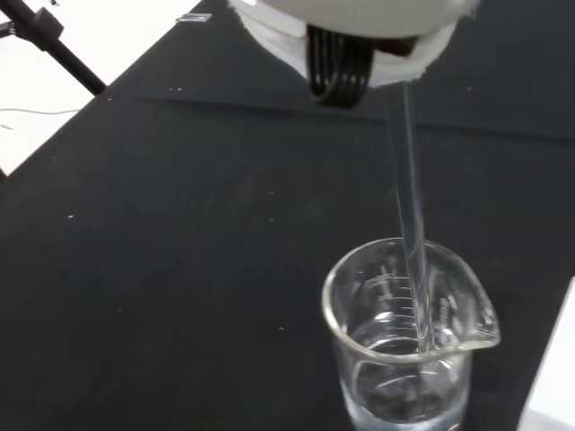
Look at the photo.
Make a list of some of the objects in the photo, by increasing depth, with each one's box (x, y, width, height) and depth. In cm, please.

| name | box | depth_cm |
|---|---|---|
| clear glass beaker | [322, 238, 178, 193] | 26.4 |
| black tripod leg | [0, 0, 106, 95] | 59.8 |

